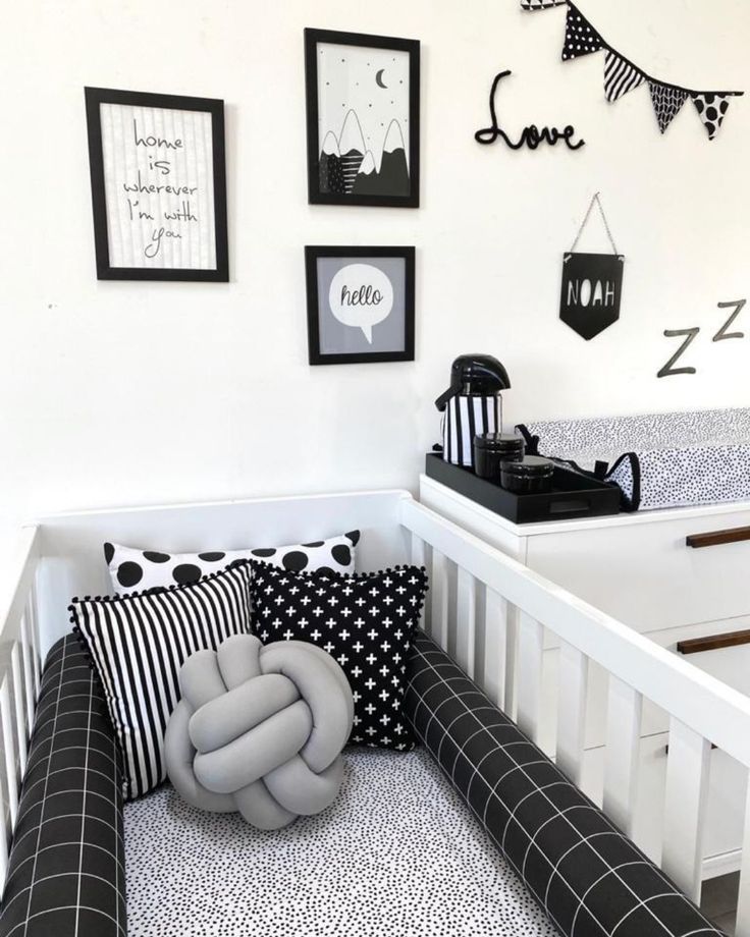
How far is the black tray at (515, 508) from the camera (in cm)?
141.9
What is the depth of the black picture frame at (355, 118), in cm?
157.9
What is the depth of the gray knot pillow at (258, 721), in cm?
112.1
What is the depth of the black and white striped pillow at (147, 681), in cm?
126.3
